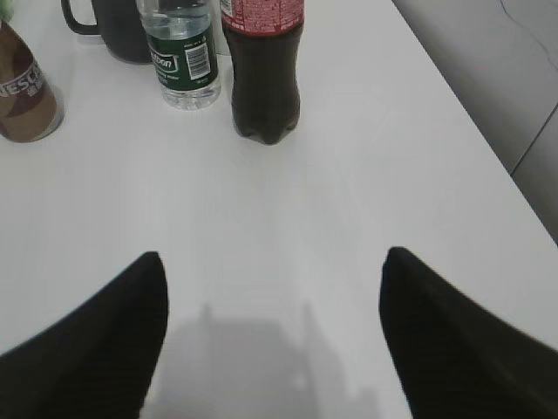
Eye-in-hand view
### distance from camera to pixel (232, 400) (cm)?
25.8

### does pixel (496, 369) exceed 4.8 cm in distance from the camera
Yes

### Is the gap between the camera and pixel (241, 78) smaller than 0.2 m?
No

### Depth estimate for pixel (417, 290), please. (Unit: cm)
9.9

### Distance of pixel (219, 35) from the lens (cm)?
40.2

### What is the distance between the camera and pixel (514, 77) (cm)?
38.8

